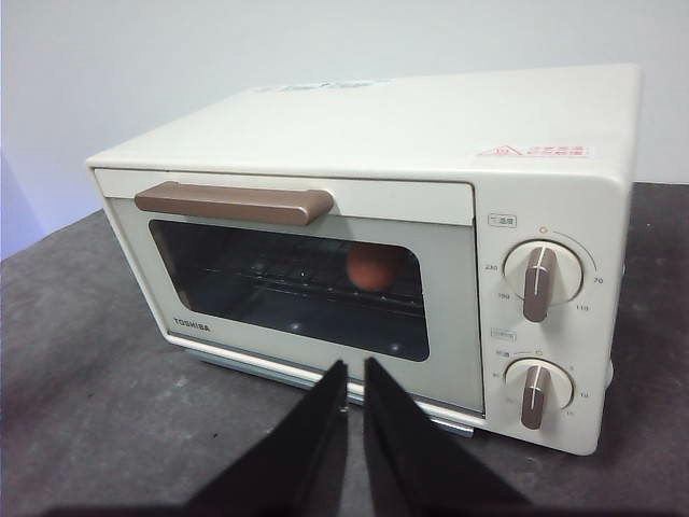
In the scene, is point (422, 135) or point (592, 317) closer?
point (592, 317)

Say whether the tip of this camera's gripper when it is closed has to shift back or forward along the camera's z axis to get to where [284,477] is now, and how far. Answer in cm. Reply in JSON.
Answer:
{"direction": "back", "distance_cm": 5.2}

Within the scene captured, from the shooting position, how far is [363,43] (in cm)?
67.6

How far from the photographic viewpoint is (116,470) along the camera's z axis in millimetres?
363

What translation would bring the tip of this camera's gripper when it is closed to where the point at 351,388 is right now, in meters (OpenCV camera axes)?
(-0.002, 0.067, 0.233)

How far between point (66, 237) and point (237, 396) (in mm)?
529

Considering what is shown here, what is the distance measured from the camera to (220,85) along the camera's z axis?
30.85 inches

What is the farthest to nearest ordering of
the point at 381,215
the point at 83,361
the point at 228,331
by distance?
the point at 83,361 > the point at 228,331 > the point at 381,215

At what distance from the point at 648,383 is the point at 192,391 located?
364mm

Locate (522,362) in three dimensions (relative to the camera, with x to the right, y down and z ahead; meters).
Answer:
(0.094, 0.058, 0.269)

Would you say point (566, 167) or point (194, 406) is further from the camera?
point (194, 406)

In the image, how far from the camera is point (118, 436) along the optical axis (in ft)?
1.28

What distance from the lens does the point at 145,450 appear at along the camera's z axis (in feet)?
1.23

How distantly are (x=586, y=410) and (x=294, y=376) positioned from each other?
8.36 inches

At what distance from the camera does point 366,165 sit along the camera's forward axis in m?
0.26

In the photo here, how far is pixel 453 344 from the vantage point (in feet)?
0.96

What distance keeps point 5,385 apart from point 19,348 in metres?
0.06

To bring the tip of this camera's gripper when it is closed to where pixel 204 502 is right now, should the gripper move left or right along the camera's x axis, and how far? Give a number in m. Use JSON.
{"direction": "left", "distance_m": 0.021}

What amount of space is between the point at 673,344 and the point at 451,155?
0.906 ft

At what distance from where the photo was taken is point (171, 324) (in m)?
0.44

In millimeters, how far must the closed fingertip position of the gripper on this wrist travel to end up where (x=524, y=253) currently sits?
141

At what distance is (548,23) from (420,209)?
0.46m

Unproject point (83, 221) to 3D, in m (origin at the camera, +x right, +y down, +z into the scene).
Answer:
(-0.455, -0.060, 0.823)

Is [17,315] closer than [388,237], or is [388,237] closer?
[388,237]

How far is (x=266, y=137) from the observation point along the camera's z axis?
33.2 cm

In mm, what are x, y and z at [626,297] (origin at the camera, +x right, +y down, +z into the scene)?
(248, 37, 444)

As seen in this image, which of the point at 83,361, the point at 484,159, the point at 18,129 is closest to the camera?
the point at 484,159
